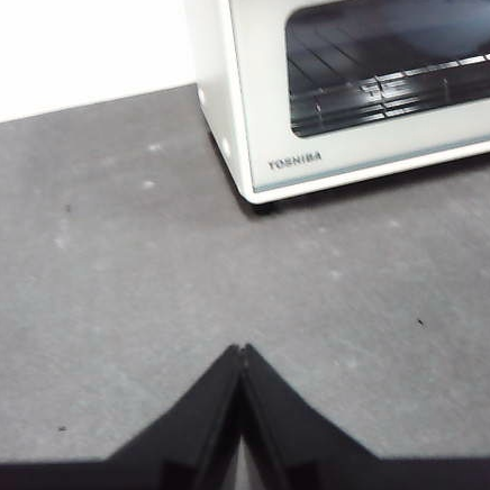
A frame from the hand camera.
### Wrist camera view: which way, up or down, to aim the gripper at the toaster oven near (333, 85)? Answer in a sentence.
The answer is up.

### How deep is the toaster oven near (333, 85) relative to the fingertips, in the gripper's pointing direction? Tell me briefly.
About 26.5 cm along the axis.

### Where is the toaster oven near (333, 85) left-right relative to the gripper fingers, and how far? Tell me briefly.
Probably 6.6 cm right.

